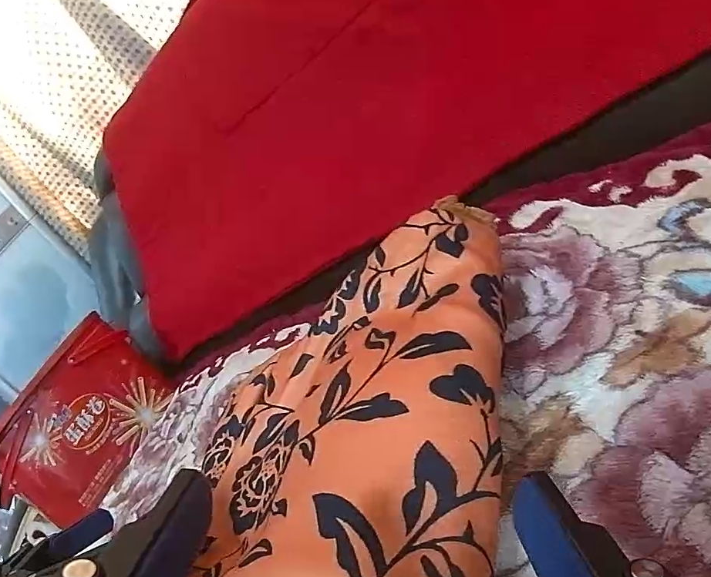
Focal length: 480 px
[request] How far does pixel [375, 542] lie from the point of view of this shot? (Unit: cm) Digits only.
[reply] 14.0
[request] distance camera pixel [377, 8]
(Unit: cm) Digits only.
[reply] 43.5
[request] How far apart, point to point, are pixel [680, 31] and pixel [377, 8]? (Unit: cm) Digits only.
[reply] 29.6
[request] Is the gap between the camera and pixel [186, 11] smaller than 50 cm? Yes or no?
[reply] No
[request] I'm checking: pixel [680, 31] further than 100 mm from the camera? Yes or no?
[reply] Yes
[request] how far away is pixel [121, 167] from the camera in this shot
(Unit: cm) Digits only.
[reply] 81.4
